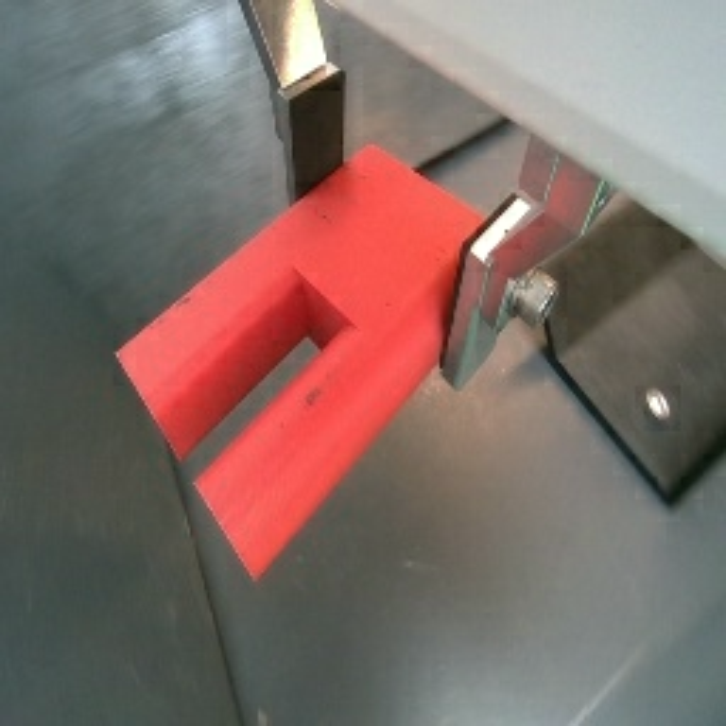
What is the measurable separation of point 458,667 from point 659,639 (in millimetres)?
87

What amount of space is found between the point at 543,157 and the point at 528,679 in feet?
0.53

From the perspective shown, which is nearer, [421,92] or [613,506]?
[613,506]

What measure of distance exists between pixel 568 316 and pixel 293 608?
186mm

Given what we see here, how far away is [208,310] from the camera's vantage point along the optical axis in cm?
13.5

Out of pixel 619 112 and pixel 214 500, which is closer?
pixel 619 112

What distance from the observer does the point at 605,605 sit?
0.643ft

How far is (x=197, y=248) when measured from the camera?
281mm

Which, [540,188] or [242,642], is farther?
[242,642]

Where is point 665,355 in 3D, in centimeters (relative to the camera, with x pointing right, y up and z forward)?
(17.1, 0.4, 24.3)

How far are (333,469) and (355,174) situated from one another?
0.282ft

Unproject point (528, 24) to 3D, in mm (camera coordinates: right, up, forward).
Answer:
(25, 36, 62)

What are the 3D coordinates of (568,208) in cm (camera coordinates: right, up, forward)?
(4.9, 2.7, 10.0)

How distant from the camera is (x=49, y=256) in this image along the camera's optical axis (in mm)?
257

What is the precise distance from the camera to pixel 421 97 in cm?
32.3

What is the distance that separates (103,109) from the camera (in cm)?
26.1

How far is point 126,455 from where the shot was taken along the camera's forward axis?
0.22 meters

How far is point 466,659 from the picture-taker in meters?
0.19

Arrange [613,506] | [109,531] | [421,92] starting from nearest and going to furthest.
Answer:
[109,531] → [613,506] → [421,92]

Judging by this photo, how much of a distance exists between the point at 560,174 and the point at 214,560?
19.6 centimetres

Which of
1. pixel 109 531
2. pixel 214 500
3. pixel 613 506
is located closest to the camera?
pixel 214 500

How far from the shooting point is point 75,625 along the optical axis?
160 mm

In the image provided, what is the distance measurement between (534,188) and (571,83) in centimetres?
4.8
